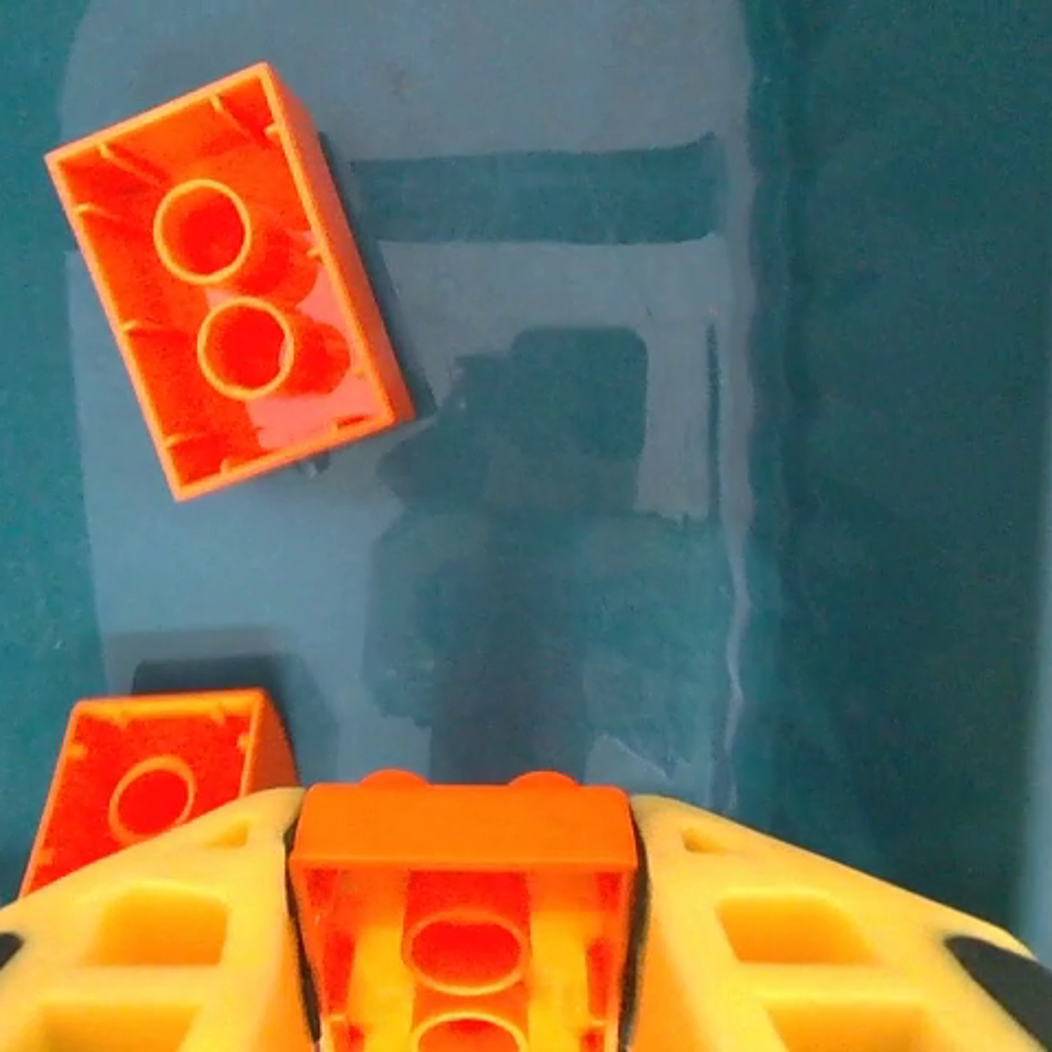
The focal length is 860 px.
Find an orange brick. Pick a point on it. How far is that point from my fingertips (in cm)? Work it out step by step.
Where the fingertips would meet: at (481, 841), depth ≈ 9.3 cm
Orange brick: at (461, 908), depth ≈ 8.0 cm
Ahead = object depth − fingertip depth = 8.0 − 9.3 = -1.3 cm
Right of the fingertips ≈ -0.2 cm
Down from the fingertips ≈ 0.1 cm
Total distance = √(ahead² + right² + down²) = √((-1.3)² + (-0.2)² + 0.1²) = 1.3 cm
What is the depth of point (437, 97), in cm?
12.7
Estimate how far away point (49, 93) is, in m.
0.132
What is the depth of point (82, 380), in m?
0.138
